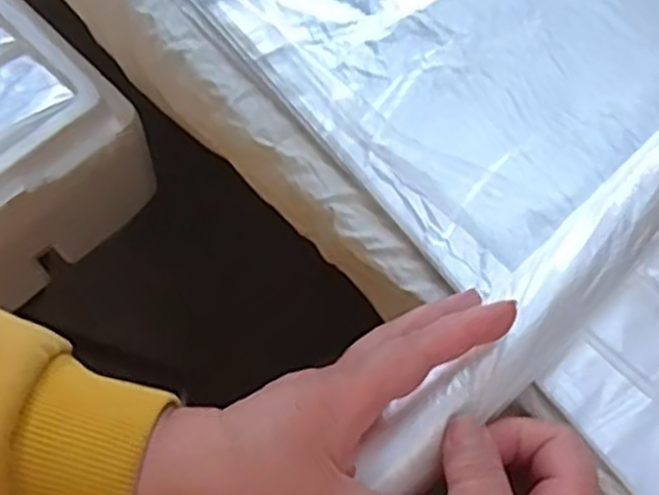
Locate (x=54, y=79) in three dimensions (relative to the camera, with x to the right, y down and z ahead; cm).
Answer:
(-19.3, -11.8, 55.6)

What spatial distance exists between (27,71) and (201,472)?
384 mm

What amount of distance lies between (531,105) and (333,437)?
0.762ft

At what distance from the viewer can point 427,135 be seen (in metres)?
0.422

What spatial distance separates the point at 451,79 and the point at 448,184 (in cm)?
6.7

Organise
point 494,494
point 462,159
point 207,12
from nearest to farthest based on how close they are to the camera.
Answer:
point 494,494, point 462,159, point 207,12

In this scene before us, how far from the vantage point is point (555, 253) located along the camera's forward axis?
1.173 feet

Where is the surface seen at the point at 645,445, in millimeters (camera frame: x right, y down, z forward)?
(150, 94, 357)

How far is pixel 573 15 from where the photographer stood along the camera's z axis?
0.446m

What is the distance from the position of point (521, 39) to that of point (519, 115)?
0.050m

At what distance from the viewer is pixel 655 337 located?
37.2 centimetres

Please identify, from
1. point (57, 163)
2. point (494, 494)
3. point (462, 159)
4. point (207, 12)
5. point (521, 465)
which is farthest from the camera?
point (57, 163)

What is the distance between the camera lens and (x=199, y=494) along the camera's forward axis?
11.13 inches

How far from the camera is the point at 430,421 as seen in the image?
1.077 feet

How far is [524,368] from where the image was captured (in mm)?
336

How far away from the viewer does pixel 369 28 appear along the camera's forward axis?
45.3 cm

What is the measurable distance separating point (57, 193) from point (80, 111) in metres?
0.059

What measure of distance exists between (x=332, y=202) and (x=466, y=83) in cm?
10.3

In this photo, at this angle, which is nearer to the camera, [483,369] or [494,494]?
[494,494]

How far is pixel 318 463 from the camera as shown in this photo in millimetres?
291

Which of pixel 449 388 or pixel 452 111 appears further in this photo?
pixel 452 111

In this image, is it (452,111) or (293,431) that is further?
(452,111)

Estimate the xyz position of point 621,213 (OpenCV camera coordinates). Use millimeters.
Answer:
(138, -16, 358)
